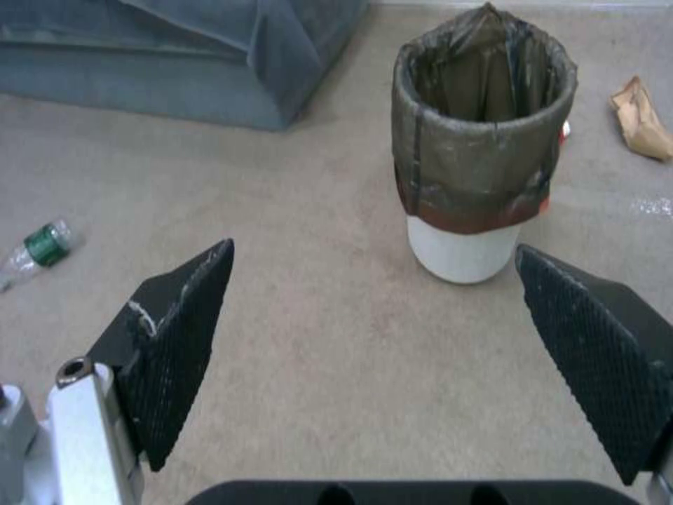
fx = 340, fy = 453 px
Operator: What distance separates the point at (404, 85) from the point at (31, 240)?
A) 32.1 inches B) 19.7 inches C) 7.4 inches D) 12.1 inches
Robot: A
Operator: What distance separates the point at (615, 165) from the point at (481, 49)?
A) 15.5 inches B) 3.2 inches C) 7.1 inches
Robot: A
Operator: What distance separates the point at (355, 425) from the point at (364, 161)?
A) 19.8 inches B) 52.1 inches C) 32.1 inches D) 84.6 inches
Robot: A
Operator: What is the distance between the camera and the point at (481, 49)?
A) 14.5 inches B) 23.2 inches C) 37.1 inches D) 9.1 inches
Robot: B
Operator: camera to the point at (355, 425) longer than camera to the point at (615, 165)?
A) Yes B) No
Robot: B
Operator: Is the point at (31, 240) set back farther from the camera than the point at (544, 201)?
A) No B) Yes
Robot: B
